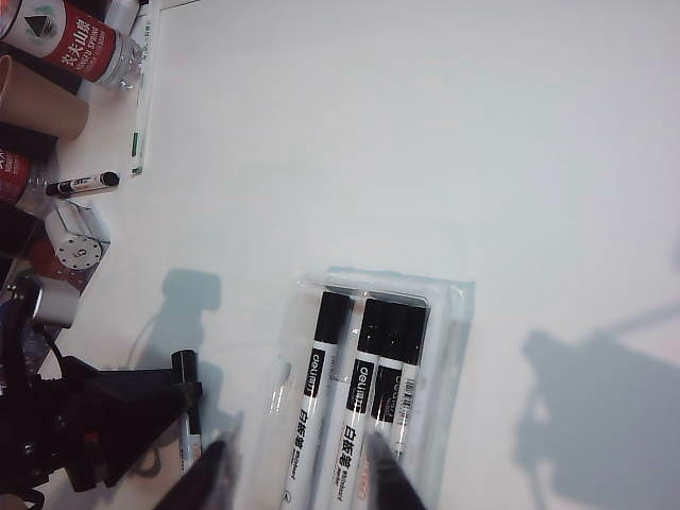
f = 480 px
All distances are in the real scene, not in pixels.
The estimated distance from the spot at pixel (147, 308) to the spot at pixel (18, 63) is 34.2 cm.
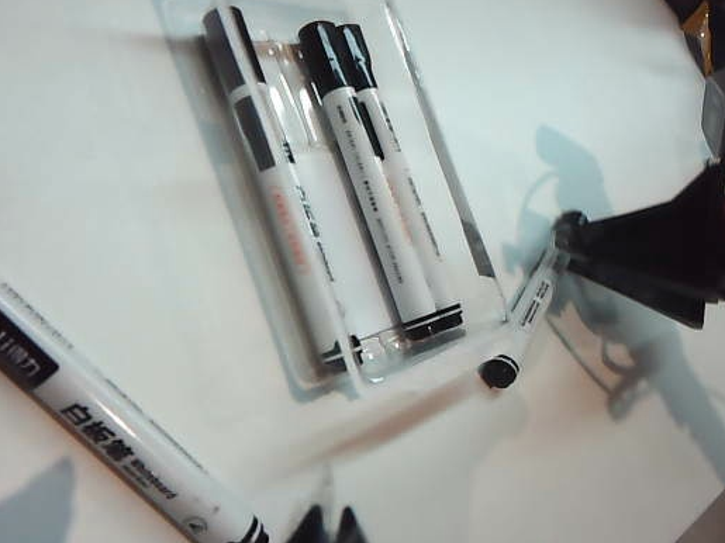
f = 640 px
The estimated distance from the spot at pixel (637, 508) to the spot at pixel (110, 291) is 30.7 cm.
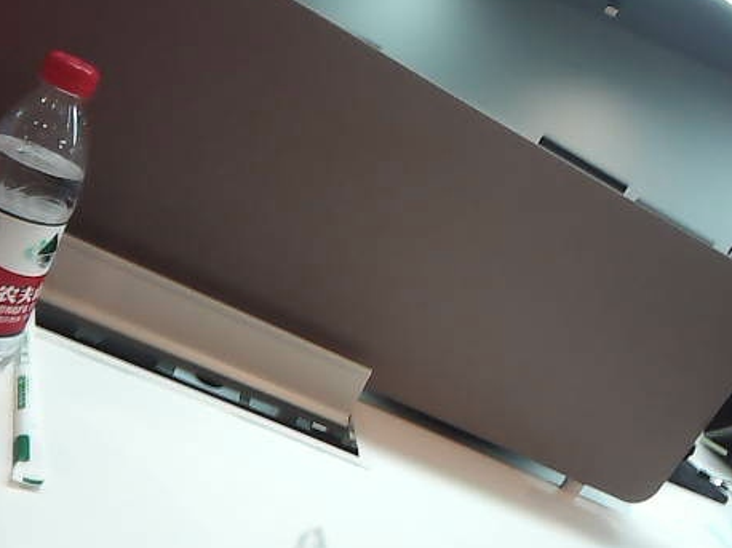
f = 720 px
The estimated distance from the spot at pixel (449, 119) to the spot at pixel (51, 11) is 36.9 cm.
